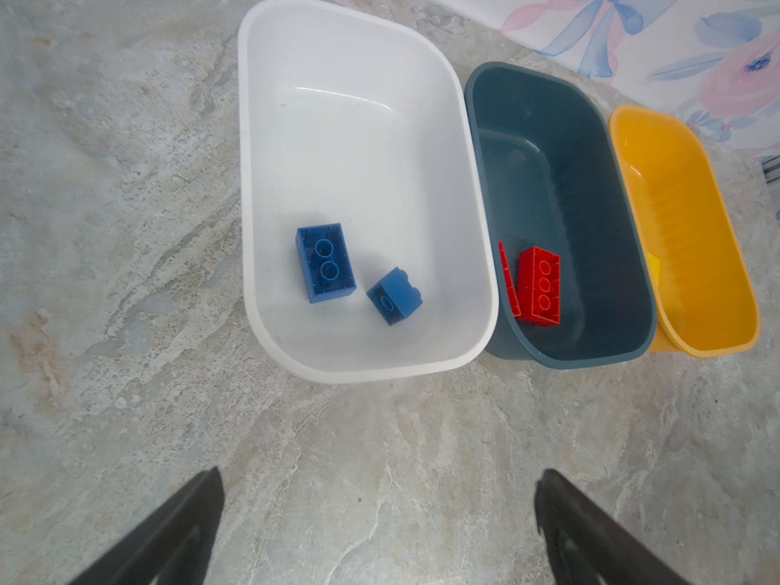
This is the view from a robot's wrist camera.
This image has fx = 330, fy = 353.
Is the blue lego at pixel <393, 295> sitting left or right of the fingertips? That's right.
If the end effector wanted to touch the white container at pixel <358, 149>, how should it shift along each of its own axes? The move is 0.6 inches to the left, 2.7 inches up and 9.9 inches forward.
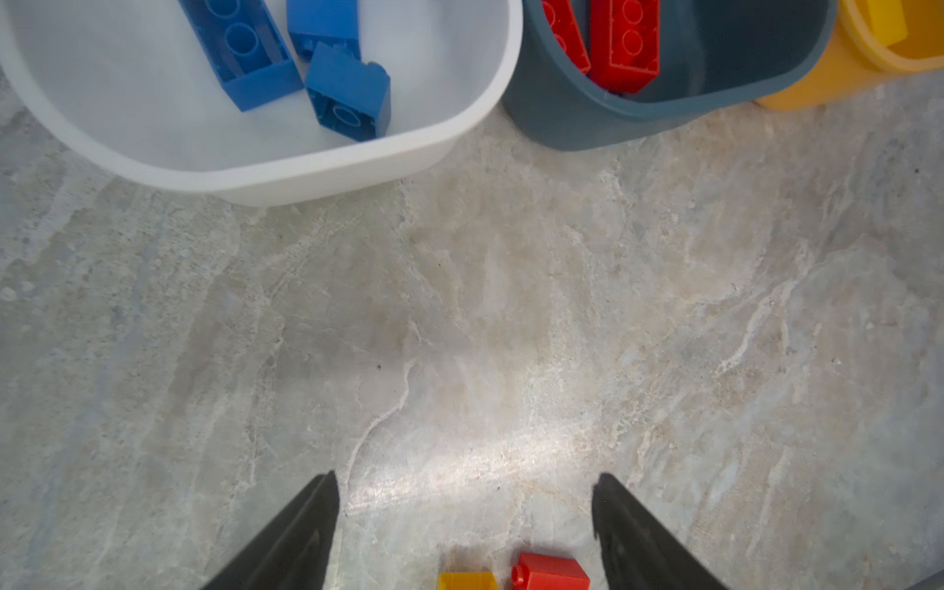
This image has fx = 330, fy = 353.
Is the blue lego at pixel <234, 27> sitting left or right of the fingertips? That's left.
If the end effector wanted to touch the yellow tub at pixel <857, 64>, how should it shift along each of its own axes? The move is 8.3 inches to the right, 4.5 inches up and 5.8 inches forward.
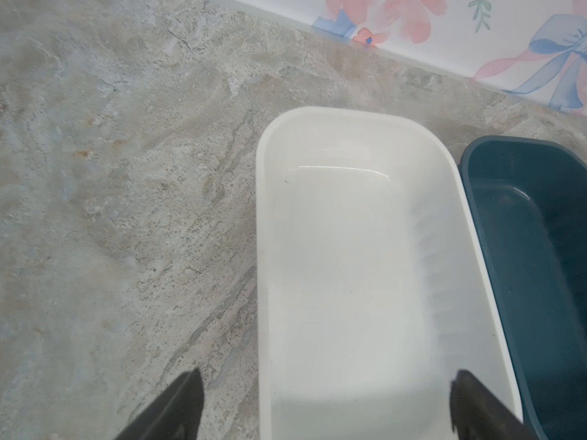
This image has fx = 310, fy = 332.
Is the white tub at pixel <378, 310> sitting left or right of the fingertips? That's right.
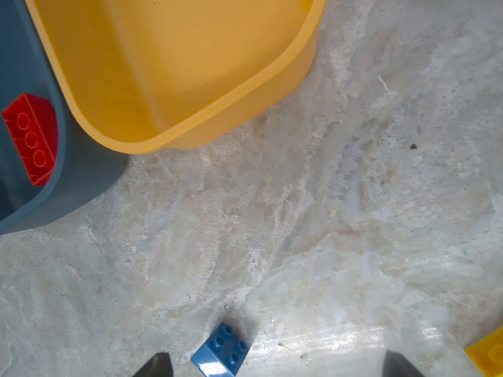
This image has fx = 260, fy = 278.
Is the blue lego at pixel <218, 358> sitting left or right of the fingertips? That's left.
